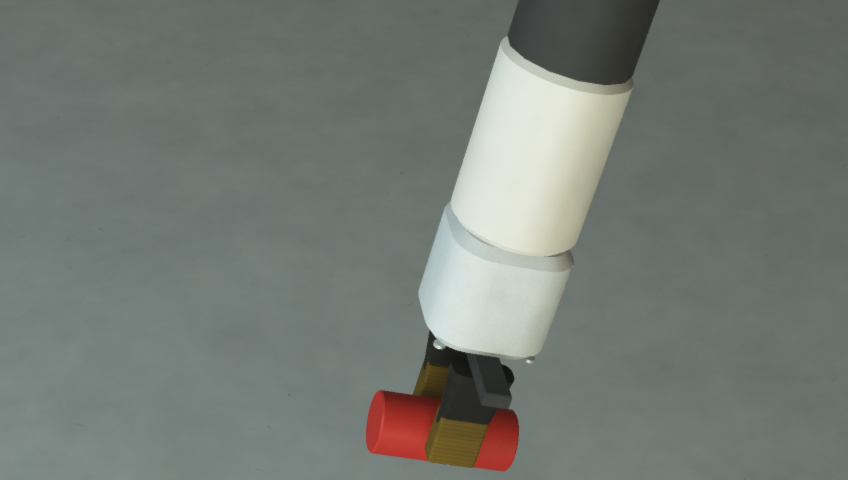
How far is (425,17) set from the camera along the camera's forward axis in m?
1.52

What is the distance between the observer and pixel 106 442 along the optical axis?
3.256 ft

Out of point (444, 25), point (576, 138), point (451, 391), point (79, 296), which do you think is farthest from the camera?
point (444, 25)

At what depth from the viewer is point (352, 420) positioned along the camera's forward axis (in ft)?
3.35

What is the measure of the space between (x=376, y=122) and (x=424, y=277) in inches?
28.17

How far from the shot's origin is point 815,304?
1.15 meters

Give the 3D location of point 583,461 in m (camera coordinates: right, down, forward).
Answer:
(0.099, 0.137, 0.996)

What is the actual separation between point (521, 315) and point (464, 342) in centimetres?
2.4

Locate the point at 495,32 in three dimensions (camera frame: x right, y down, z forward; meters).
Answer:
(0.066, -0.193, 1.497)

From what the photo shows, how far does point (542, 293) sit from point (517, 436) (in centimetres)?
8.0

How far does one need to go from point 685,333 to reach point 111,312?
15.56 inches

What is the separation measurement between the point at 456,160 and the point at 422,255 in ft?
0.47

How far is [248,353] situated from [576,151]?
0.53 meters

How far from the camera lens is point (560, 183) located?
1.925 ft

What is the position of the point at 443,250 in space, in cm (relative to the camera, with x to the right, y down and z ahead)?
(0.7, 0.4, 61.9)

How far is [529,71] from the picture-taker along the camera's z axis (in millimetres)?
572

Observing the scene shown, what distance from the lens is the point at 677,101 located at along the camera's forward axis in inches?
55.02

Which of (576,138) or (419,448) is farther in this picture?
(419,448)

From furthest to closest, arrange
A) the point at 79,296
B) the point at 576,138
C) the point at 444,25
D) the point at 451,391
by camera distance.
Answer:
the point at 444,25 → the point at 79,296 → the point at 451,391 → the point at 576,138

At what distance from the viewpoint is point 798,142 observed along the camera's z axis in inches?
52.96

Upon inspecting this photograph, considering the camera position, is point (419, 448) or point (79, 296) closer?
point (419, 448)

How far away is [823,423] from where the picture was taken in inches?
40.80

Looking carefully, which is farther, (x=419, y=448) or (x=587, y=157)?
(x=419, y=448)
